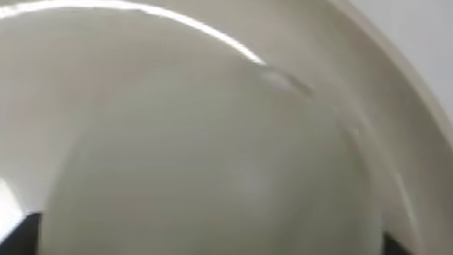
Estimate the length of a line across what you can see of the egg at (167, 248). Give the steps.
True size ≈ 5.1 cm
Edges: (38, 248), (381, 248)
Apparent size = 381 - 38 = 343 px
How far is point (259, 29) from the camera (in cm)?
17.4
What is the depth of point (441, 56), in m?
0.193
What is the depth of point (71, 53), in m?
0.173
